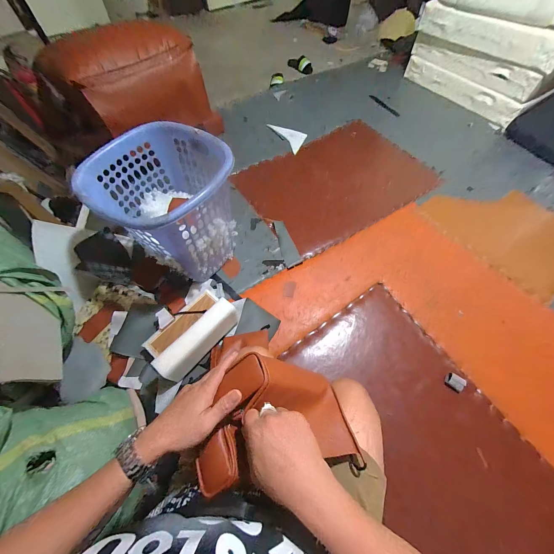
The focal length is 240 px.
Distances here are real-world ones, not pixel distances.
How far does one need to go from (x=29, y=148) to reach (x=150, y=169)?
110.1 centimetres

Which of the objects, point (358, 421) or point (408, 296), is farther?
point (408, 296)

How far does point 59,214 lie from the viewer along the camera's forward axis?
4.211 feet

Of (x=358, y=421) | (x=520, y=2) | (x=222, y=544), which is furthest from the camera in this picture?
(x=520, y=2)

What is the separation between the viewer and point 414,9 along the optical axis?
1.719 m

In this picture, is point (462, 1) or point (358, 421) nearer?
point (358, 421)

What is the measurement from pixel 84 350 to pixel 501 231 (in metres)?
1.752

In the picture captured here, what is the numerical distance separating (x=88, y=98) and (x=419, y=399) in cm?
159.3

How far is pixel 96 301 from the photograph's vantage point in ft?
2.751

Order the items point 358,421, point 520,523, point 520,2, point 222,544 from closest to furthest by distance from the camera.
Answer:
point 222,544
point 358,421
point 520,523
point 520,2

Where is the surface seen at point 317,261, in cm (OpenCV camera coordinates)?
(17.2, -6.7, 101.2)

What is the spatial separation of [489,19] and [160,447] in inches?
85.80

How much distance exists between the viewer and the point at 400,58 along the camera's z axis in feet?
5.592

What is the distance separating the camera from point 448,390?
0.754 m

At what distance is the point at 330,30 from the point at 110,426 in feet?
9.609

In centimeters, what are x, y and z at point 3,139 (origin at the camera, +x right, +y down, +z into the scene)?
(-137.6, -69.2, 120.3)

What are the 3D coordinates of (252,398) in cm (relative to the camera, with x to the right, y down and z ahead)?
(-3.7, 18.6, 36.8)

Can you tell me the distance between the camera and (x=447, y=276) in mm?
978

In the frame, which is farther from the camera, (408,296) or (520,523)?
(408,296)

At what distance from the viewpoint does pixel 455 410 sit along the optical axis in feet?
2.391

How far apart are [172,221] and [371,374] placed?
2.514 ft

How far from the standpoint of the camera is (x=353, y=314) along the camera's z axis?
909mm

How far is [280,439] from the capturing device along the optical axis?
30.6 centimetres
